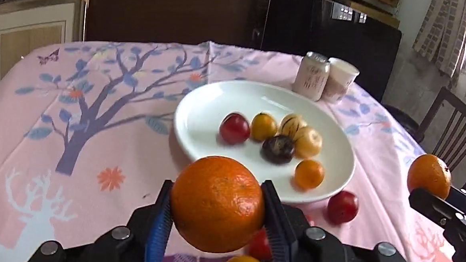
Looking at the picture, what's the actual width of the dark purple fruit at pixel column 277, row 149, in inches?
1.7 inches
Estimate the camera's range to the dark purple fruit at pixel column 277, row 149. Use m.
0.305 metres
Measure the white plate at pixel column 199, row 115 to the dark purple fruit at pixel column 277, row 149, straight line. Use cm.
12.1 centimetres
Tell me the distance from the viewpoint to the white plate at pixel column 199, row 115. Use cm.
35.3 centimetres
